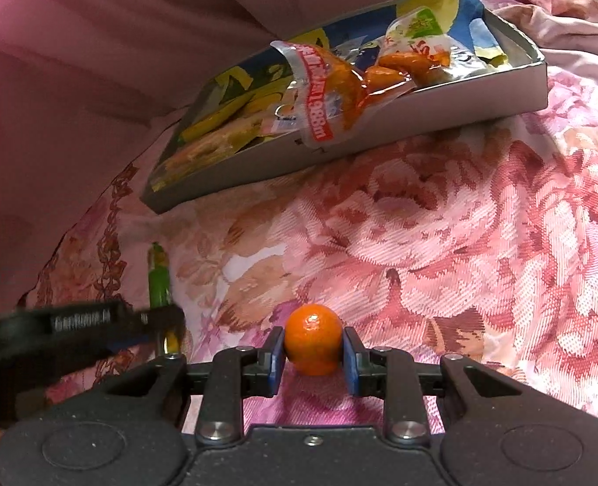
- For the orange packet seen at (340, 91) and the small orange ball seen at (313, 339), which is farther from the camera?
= orange packet
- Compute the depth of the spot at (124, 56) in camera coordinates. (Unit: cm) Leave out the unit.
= 39.9
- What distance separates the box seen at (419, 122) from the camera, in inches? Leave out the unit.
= 7.5
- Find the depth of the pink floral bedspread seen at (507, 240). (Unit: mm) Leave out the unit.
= 150
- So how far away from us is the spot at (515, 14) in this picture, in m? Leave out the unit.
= 0.212
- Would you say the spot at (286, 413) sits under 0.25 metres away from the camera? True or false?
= true
